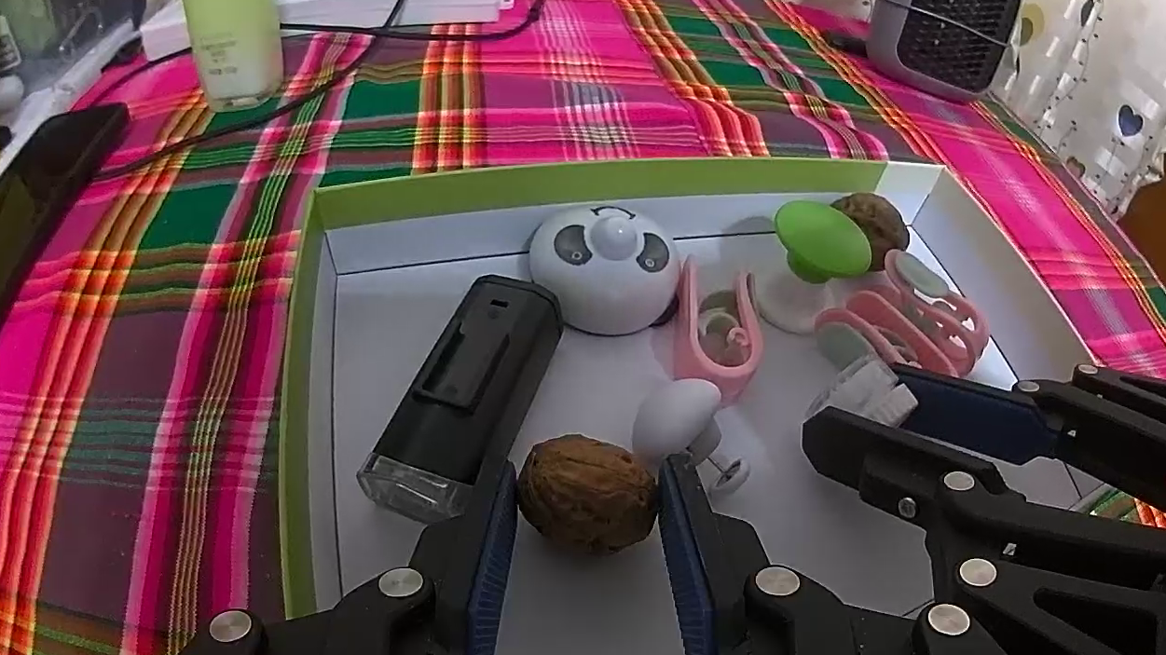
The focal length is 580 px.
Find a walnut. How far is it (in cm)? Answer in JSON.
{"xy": [583, 493], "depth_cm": 10.8}
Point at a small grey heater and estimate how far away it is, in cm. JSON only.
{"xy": [946, 9], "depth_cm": 29.8}
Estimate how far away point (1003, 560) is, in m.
0.078
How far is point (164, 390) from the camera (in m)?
0.138
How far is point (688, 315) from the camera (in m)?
0.156
